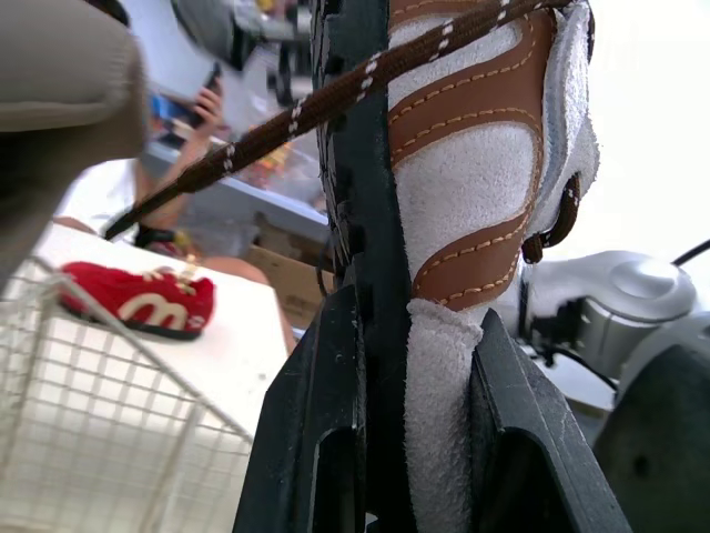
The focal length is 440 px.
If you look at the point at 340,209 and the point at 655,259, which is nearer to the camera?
the point at 340,209

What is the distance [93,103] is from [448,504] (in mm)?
111

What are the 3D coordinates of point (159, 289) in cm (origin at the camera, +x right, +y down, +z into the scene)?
(-21.9, 2.5, 48.3)

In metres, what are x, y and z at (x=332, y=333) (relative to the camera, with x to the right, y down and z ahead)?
(-0.004, 0.011, 0.072)

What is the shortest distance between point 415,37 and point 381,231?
0.04 m

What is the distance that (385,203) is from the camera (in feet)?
0.27

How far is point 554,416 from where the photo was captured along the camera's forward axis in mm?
60

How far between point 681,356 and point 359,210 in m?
0.23

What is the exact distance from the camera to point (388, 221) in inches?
3.20

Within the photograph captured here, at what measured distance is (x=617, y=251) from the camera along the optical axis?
0.966 feet

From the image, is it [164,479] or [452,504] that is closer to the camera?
[452,504]

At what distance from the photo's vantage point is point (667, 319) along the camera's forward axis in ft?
0.82

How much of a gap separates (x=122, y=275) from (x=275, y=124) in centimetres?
46.3

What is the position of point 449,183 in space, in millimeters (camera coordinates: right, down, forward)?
(17, -15, 78)

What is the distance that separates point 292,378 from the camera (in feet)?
0.22

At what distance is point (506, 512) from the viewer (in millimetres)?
61

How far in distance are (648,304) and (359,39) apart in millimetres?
250

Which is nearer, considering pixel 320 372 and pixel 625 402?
pixel 320 372

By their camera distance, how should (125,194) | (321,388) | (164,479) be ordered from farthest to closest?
(125,194), (164,479), (321,388)

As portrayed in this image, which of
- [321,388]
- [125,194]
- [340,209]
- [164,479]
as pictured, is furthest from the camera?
[125,194]

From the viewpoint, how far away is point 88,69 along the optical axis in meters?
0.10

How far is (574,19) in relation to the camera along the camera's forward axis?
8.5 centimetres
